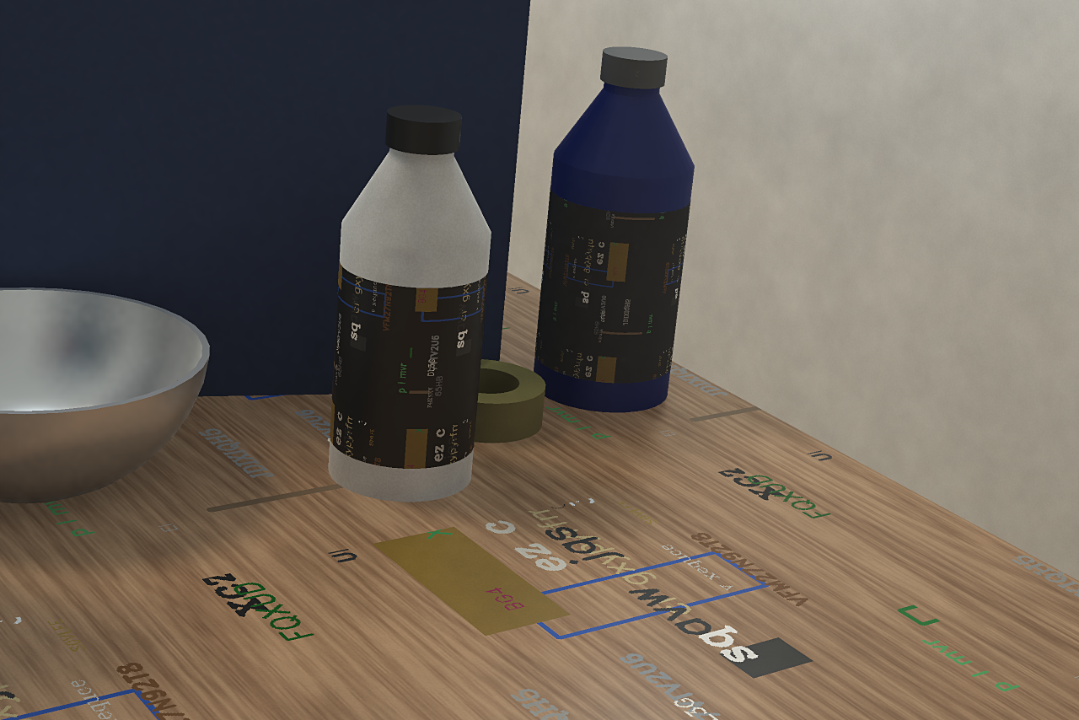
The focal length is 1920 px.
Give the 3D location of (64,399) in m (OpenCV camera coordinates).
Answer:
(-0.205, 0.017, 0.828)

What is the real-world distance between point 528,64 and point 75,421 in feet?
2.665

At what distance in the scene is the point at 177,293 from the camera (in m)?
0.860

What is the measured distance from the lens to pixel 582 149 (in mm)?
876

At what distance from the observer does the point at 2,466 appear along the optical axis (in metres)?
0.717

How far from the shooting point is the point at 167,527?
0.750 metres

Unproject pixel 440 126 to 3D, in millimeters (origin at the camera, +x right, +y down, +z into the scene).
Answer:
(-39, -92, 754)

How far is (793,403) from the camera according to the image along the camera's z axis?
1.266m

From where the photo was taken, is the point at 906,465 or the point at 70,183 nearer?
the point at 70,183

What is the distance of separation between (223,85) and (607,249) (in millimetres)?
187

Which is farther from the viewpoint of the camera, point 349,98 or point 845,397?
point 845,397

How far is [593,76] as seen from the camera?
1.402 meters

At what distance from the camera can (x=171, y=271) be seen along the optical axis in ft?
2.806

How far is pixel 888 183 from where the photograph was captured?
1168mm

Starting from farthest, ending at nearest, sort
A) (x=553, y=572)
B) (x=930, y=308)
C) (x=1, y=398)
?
(x=930, y=308) > (x=1, y=398) > (x=553, y=572)

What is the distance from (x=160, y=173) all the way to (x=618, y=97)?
208 millimetres

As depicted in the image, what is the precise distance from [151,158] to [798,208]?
525mm
